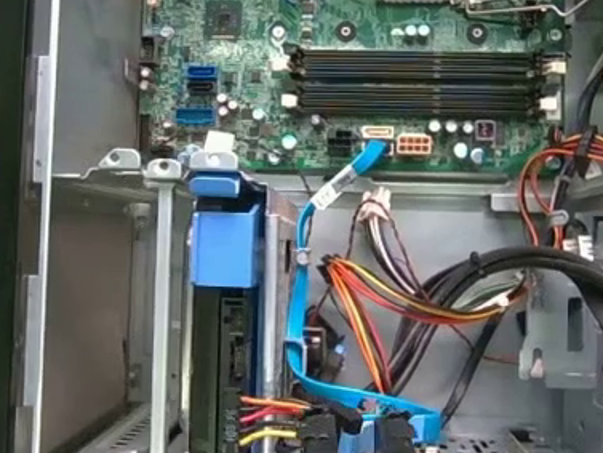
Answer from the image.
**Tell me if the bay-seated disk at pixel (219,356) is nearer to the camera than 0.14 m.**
No.

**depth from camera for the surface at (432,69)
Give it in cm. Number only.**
35.1

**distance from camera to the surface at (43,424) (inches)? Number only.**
9.9

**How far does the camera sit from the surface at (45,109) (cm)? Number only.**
21.9

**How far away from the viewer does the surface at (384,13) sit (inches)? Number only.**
14.2

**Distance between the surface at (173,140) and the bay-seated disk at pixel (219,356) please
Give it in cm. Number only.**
17.5

